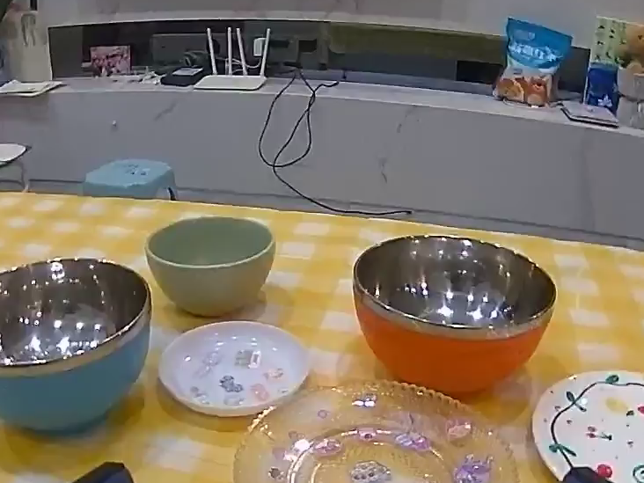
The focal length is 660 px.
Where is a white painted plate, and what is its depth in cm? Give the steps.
Pixel: (229, 366)
Endpoints: (159, 368), (309, 368)
Size in the image = 309 - 159 = 150 px
Actual size ≈ 9.2 cm
Distance = focal length * actual size / size in the image = 660 * 9.2 / 150 = 40.5 cm
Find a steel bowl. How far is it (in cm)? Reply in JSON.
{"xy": [87, 318], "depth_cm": 37.4}
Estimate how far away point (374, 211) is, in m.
1.74
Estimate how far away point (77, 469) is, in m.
0.32
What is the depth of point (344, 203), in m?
1.76
